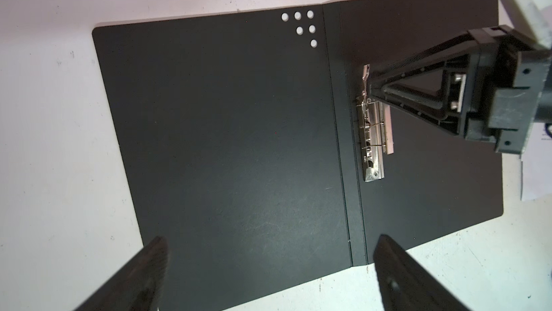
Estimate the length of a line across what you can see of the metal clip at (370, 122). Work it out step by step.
Actual size ≈ 3.6 cm
Opposite edges: (359, 123), (390, 121)
Apparent size = √((390 - 359)² + (123 - 121)²) = 31 px
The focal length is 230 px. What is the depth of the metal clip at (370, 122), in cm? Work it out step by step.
Distance from the camera = focal length · actual size / apparent size = 230 · 3.6 / 31 = 26.7 cm
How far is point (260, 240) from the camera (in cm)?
26.5
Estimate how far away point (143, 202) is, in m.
0.235
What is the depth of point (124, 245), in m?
0.236
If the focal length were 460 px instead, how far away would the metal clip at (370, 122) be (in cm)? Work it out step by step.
Distance from the camera = focal length · actual size / apparent size = 460 · 3.6 / 31 = 53.4 cm
